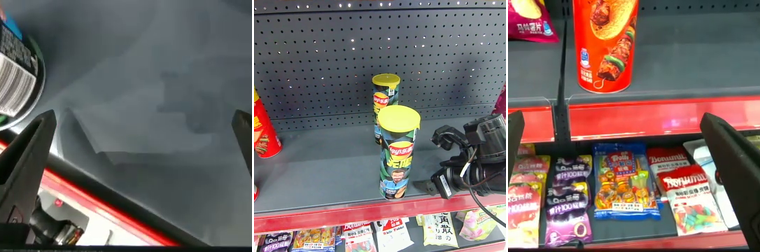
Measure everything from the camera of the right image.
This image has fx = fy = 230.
The 3D distance between the red can located at (604,42) and the red lip located at (667,111) comes to 4 in.
From the camera's viewpoint, the farther of the red can located at (604,42) and the red lip located at (667,111) is the red lip.
The photo places pixel (717,17) at a depth of 20 in.
Looking through the camera, pixel (751,46) is about 16 in away.
As far as I can tell, pixel (654,204) is 23 in from the camera.
